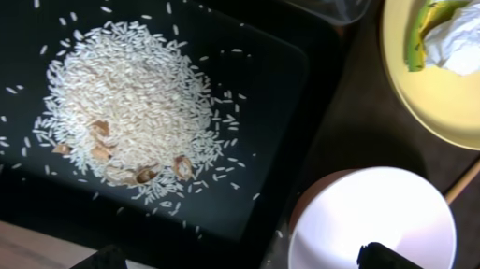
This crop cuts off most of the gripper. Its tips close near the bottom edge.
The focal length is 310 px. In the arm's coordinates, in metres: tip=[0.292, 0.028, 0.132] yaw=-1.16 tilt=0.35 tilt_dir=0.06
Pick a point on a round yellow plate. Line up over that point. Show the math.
Round yellow plate: pixel (476, 108)
Where the gripper would land: (217, 174)
Error right in the image ≈ 0.209 m
Error up in the image ≈ 0.054 m
Image right, in the arm's axes = (cos(yaw), sin(yaw)) = (cos(-1.16), sin(-1.16)) = (0.399, -0.917)
Image up, in the arm's axes = (-sin(yaw), cos(yaw)) = (0.917, 0.399)
Move = error right × image right + error up × image up = 0.209 × (0.399, -0.917) + 0.054 × (0.917, 0.399) = (0.133, -0.170) m
Target = tip + move = (0.292, 0.028) + (0.133, -0.170) = (0.425, -0.142) m
Distance to move = √(0.133² + (-0.170)²) = 0.216 m
Lined up before moving (within 0.02 m)? 0.216 ≥ 0.02, so no
